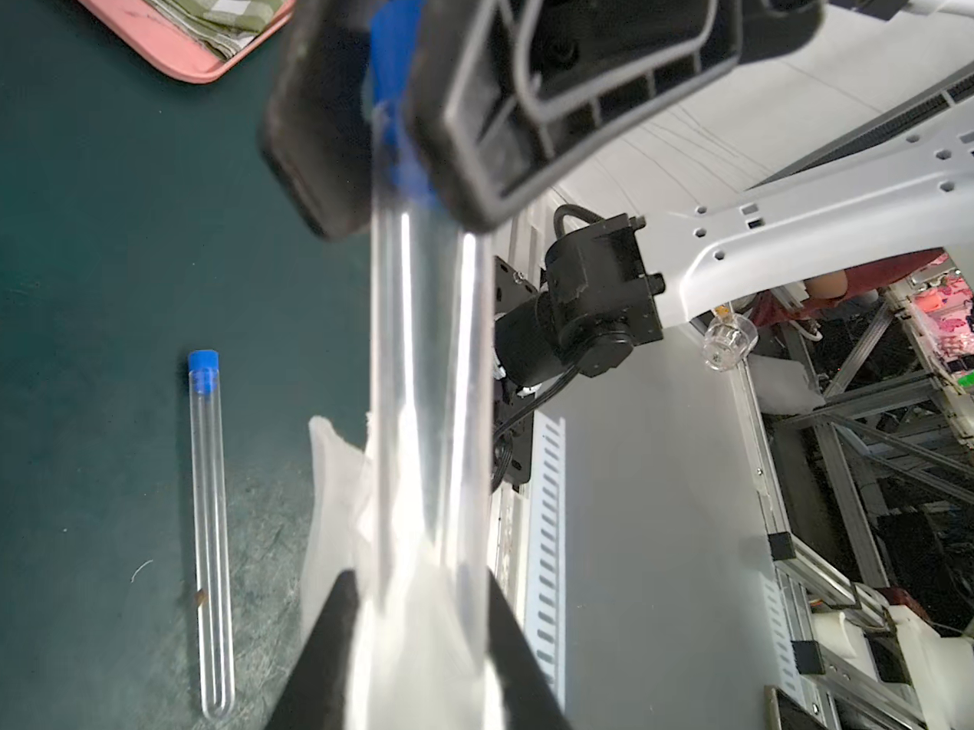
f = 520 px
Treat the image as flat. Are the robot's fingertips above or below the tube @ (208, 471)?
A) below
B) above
A
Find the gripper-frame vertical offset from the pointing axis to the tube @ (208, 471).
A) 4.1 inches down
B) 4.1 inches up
A
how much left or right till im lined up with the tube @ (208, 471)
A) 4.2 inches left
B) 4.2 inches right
A
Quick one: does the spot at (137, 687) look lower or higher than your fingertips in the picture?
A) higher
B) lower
B
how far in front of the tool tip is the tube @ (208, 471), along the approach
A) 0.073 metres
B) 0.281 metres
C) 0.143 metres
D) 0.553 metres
C
